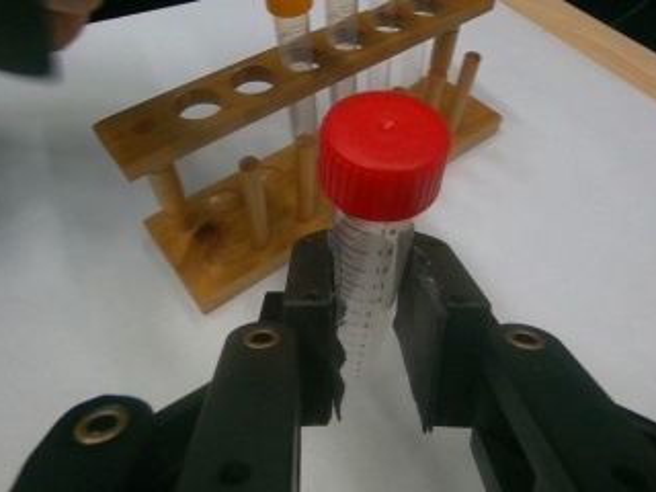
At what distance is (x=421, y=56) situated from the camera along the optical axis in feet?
1.259

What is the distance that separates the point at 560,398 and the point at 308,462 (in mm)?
158

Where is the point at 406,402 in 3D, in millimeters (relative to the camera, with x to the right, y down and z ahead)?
(37, 73, 208)

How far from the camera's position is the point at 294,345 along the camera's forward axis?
0.226 feet

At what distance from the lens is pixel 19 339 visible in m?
0.224

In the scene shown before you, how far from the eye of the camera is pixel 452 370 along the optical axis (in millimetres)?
77

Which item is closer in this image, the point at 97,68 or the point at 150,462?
the point at 150,462

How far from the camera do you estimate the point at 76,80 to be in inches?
14.01

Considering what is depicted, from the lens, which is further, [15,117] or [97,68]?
[97,68]

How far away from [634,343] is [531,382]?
0.213m

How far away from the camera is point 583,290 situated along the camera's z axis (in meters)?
0.246

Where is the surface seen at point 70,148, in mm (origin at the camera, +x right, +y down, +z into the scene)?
(-180, -68, 309)

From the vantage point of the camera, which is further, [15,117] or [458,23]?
[15,117]

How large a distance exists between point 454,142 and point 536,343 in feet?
0.804

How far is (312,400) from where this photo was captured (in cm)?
8.1

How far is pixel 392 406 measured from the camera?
0.207 metres

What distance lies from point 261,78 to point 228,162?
0.286ft
